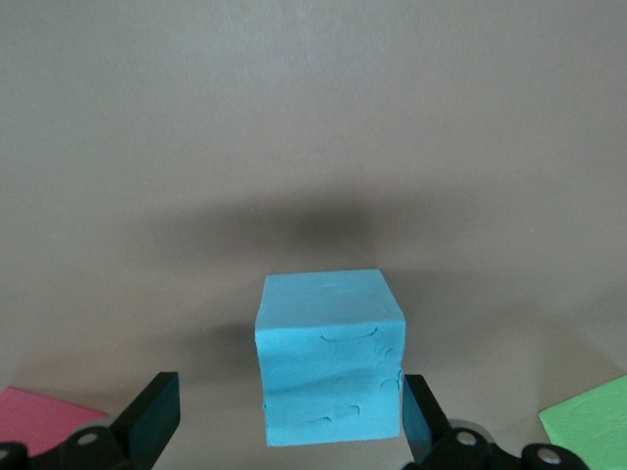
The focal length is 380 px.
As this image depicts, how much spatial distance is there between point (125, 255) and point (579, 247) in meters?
0.241

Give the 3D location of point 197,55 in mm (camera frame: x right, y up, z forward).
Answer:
(-53, 82, 169)

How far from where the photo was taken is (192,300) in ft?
0.672

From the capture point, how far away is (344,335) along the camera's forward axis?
147 mm

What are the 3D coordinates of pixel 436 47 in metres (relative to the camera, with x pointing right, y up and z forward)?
(0.054, 0.087, 0.171)

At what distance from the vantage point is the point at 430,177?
0.621 feet

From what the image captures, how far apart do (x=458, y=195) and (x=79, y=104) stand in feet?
0.612

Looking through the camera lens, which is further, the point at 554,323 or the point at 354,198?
the point at 554,323

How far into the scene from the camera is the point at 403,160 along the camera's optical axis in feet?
0.610

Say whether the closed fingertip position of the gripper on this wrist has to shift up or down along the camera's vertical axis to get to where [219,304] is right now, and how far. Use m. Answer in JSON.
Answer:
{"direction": "up", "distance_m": 0.027}

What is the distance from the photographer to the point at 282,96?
0.175 m

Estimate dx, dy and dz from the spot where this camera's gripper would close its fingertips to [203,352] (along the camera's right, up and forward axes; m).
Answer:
(-0.054, -0.002, 0.050)

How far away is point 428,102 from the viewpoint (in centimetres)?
17.8

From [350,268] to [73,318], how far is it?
153 millimetres

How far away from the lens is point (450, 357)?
0.222 m

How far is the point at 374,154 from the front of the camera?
0.185 metres

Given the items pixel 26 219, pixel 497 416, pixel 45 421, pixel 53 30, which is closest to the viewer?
pixel 53 30

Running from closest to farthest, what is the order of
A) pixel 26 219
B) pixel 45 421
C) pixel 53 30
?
pixel 53 30
pixel 26 219
pixel 45 421

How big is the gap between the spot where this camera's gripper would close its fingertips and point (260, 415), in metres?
0.082

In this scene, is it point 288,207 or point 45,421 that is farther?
point 45,421

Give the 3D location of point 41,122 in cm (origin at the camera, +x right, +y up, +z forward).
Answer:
(-12.8, 5.4, 17.5)

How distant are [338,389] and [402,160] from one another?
0.110 meters

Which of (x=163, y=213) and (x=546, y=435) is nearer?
(x=163, y=213)

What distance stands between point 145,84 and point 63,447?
145 mm

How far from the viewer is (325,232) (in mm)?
196

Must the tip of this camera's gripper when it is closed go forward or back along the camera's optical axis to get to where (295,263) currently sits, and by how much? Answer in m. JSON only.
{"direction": "forward", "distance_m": 0.036}

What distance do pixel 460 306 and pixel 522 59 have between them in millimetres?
128
